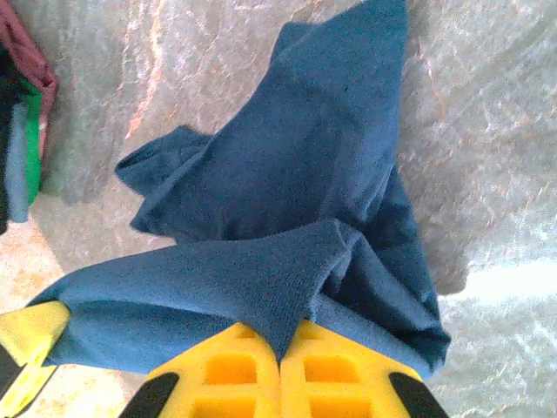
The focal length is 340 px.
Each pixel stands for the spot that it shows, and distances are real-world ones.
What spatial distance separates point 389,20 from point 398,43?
0.037ft

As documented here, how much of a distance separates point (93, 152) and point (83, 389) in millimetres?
488

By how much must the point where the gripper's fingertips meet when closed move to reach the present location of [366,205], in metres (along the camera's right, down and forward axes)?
(0.046, -0.035, 0.092)

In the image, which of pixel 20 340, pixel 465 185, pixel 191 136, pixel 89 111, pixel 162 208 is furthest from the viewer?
pixel 89 111

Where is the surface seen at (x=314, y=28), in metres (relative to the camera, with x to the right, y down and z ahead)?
(0.017, -0.093, 0.176)

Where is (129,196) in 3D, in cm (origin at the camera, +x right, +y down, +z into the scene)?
(-16.1, -1.0, 35.8)

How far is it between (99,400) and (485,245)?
71.8 cm

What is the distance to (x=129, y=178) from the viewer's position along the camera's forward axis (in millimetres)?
296

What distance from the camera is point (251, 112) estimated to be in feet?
0.72

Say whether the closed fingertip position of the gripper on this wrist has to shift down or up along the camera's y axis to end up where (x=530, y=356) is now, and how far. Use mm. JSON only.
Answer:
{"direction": "down", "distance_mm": 47}

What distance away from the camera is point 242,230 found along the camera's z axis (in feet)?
0.84

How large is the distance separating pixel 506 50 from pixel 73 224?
508 millimetres

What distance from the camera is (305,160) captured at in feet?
0.69

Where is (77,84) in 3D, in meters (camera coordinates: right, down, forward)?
(-0.203, -0.121, 0.336)

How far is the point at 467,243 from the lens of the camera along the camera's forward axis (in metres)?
0.18

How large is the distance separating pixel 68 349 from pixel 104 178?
0.21 meters

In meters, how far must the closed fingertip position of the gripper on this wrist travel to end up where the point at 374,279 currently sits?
0.10

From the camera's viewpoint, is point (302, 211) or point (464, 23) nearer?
point (464, 23)

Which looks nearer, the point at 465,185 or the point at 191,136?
the point at 465,185

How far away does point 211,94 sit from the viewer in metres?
0.24

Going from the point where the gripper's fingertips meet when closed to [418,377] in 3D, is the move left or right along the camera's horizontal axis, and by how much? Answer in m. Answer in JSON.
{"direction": "right", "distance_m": 0.025}

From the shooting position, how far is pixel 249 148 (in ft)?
0.76

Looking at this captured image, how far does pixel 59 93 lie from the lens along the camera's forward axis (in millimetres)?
362

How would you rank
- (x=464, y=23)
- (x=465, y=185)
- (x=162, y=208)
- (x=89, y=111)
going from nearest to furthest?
(x=464, y=23) < (x=465, y=185) < (x=162, y=208) < (x=89, y=111)

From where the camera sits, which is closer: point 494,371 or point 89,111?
point 494,371

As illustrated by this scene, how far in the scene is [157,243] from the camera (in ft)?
1.17

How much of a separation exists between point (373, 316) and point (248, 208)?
11.5 cm
